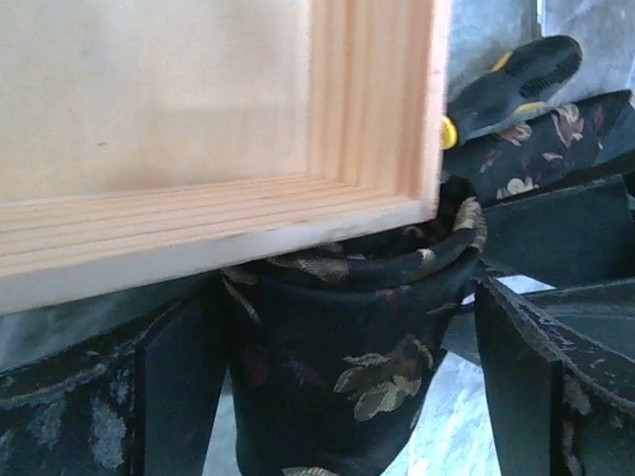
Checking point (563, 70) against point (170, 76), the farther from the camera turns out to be point (563, 70).
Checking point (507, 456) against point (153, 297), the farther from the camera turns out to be point (153, 297).
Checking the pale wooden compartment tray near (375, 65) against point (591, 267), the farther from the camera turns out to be point (591, 267).
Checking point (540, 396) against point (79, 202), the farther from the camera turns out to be point (79, 202).
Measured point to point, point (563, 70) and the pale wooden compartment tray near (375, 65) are 111 millimeters apart.
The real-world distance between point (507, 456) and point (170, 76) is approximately 114 millimeters.
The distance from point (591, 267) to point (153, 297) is 161 millimeters.
